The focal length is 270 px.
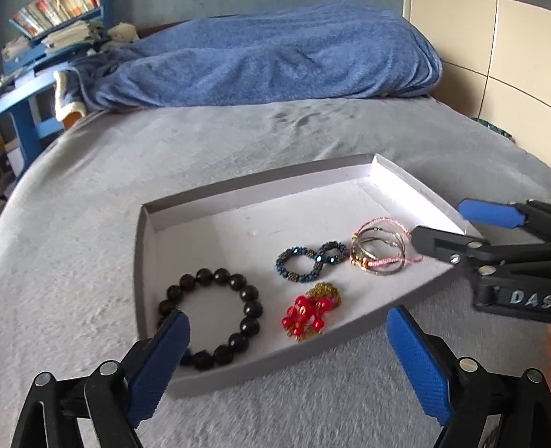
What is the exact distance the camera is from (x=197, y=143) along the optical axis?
461 millimetres

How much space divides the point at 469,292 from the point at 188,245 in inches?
10.75

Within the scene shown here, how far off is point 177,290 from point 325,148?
1.107ft

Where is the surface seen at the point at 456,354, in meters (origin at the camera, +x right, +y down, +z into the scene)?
(0.136, 0.097, 0.150)

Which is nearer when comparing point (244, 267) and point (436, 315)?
point (436, 315)

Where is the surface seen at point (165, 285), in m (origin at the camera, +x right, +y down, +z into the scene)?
(-0.096, 0.052, 0.214)

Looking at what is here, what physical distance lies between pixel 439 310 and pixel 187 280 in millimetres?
209

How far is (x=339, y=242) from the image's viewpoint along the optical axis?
0.790ft

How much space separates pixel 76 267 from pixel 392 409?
12.47 inches

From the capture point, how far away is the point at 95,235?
0.271m

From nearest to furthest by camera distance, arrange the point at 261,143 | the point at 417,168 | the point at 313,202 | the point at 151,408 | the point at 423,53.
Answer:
the point at 151,408 < the point at 313,202 < the point at 417,168 < the point at 261,143 < the point at 423,53

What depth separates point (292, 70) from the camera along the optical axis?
0.755 m

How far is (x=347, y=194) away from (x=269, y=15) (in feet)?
3.366

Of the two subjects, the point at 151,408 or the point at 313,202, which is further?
the point at 313,202

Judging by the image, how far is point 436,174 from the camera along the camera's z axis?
1.221ft

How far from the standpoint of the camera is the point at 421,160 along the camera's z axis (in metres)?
0.411

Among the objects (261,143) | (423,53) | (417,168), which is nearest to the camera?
(417,168)

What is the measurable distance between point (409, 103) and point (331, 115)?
0.412 m

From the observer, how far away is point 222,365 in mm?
155

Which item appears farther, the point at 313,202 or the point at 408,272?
the point at 313,202

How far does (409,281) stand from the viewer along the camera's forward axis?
0.209 m

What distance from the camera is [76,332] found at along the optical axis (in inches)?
6.73

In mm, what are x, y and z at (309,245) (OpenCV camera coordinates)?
(32, 20, 250)
